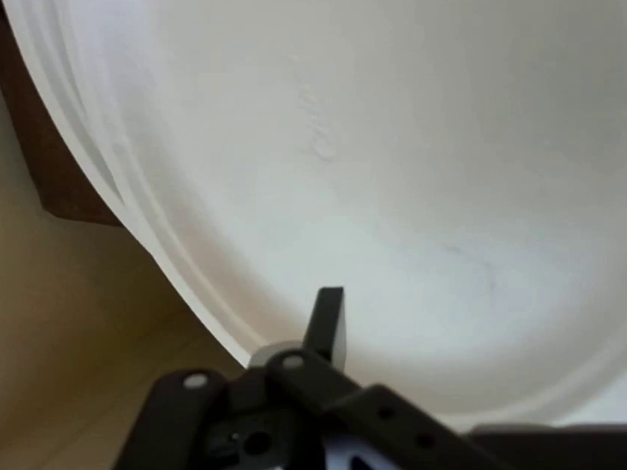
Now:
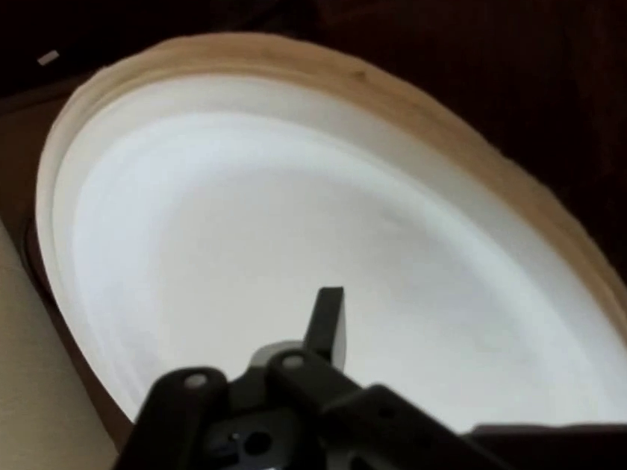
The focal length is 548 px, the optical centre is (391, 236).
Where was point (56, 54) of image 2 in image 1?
out of view
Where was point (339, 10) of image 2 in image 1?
out of view
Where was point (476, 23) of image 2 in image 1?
out of view
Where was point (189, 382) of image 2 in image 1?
on the gripper
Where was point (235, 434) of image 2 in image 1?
on the gripper
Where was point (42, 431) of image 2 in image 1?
out of view
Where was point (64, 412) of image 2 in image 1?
out of view
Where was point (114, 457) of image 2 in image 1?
[39, 220]
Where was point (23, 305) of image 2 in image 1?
out of view
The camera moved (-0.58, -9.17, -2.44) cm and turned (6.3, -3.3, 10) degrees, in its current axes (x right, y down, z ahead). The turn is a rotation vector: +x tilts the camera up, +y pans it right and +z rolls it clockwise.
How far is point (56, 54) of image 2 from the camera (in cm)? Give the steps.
Same point in image 1: out of view, so can't triangulate
Depth by eye: about 30.2 cm
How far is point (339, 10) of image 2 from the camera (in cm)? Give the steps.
Same point in image 1: out of view, so can't triangulate
Depth by eye: about 20.4 cm
